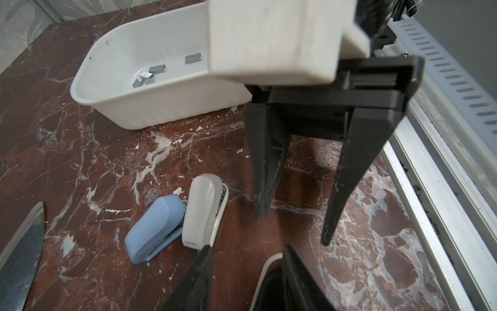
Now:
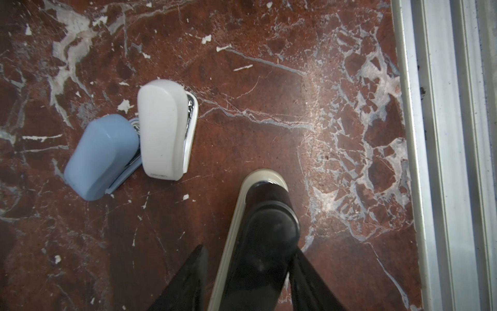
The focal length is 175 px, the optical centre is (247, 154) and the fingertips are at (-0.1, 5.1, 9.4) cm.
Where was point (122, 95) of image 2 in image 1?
[178, 184]
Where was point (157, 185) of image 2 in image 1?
[186, 258]
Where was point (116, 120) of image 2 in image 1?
[173, 198]
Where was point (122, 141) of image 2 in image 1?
[173, 213]
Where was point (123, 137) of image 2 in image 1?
[175, 210]
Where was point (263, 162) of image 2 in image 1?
[277, 243]
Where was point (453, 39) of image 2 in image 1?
[427, 150]
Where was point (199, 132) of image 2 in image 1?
[226, 213]
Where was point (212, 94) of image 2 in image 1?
[239, 185]
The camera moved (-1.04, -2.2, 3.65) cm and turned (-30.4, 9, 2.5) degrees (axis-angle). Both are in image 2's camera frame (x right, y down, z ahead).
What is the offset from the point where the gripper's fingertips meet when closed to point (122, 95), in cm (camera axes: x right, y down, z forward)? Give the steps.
Same point in image 1: (178, 184)
Lens distortion: small
Corrected for the turn = (178, 184) rotated by (30.4, -9, -2.5) degrees = (138, 91)
Disparity in x = 138 - 122 = 16 px
Pixels from centre = 138 - 247 = -109 px
Depth = (focal length * move right - pixels from centre * move ahead) / disparity = (175 * (-1.04) - (-109) * 3.65) / 16 = (-182 - (-397.85)) / 16 = 215.85 / 16 = 13.5 cm
Right of the camera: about -9.7 cm
Down from the camera: about -4.3 cm
From the fingertips = (right, down, depth) - fingertips = (-9.7, -4.3, 13.5) - (-0.1, 5.1, 9.4) = (-9.6, -9.4, 4.1) cm
Between the fingers? no
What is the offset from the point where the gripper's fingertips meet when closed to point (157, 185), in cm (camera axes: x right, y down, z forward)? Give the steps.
Same point in image 1: (186, 258)
Lens distortion: small, but non-square pixels can throw off triangulation
Depth by eye: about 14.0 cm
Right of the camera: about -7.2 cm
Down from the camera: about 2.3 cm
From the fingertips = (right, down, depth) - fingertips = (-7.2, 2.3, 14.0) - (-0.1, 5.1, 9.4) = (-7.1, -2.8, 4.6) cm
Between the fingers? no
